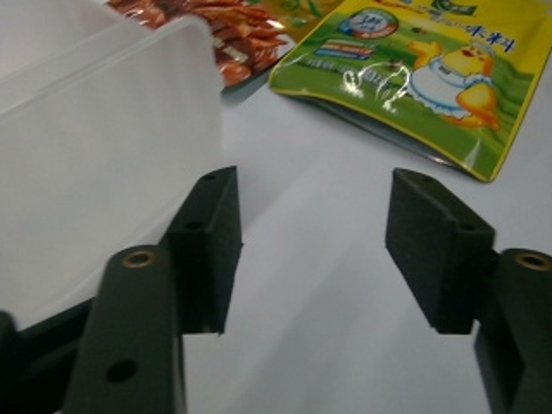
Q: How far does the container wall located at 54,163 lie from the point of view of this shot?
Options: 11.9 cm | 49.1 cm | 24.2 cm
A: 11.9 cm
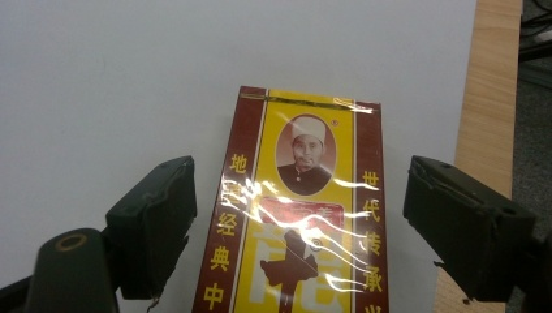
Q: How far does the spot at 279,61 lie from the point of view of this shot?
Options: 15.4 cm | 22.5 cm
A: 15.4 cm
